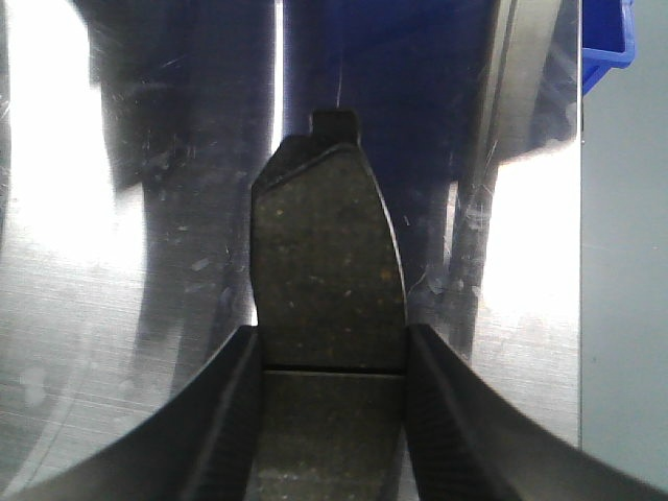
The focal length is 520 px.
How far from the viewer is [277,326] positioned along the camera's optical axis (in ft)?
0.371

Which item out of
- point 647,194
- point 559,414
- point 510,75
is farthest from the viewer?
point 647,194

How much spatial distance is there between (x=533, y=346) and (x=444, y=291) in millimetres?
52

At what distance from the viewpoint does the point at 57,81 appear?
36.2 cm

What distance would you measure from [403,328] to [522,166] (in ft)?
0.716

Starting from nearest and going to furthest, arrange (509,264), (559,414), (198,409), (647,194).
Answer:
1. (198,409)
2. (559,414)
3. (509,264)
4. (647,194)

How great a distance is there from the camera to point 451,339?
0.902 feet

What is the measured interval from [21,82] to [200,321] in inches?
8.75

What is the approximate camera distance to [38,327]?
0.304 meters

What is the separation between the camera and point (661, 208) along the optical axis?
1004 mm

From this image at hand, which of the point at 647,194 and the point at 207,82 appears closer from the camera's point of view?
the point at 207,82

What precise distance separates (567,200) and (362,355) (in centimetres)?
22.2

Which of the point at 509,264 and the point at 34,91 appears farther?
the point at 34,91

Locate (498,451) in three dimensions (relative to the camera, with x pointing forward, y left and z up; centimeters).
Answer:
(6.9, -2.2, -2.9)

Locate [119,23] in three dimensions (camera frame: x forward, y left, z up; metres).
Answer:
(0.371, 0.150, 0.148)

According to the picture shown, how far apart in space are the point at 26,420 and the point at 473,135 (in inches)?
11.80

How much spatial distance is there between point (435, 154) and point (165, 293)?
0.586 ft

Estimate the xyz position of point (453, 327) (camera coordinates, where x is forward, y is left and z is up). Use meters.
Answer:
(0.277, -0.065, -0.051)

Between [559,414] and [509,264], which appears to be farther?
[509,264]

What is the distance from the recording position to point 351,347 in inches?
4.46

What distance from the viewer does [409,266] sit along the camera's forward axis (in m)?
0.290

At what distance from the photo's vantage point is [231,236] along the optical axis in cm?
31.0

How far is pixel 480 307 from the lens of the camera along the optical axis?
278 mm
